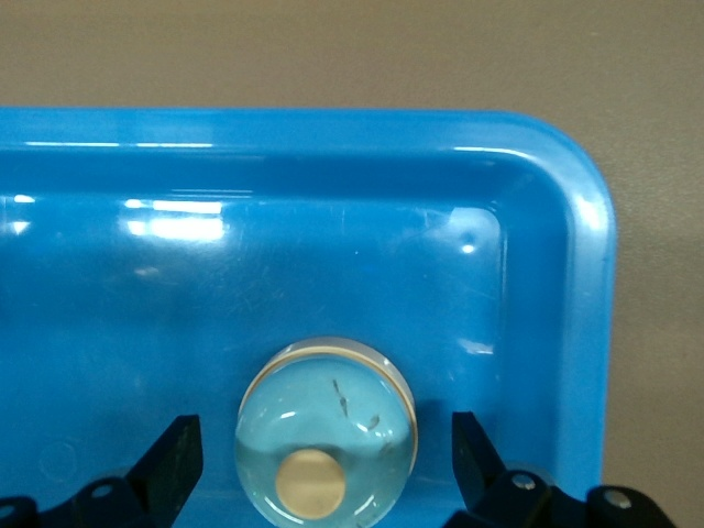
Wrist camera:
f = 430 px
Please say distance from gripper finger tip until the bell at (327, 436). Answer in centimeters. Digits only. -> 4.0
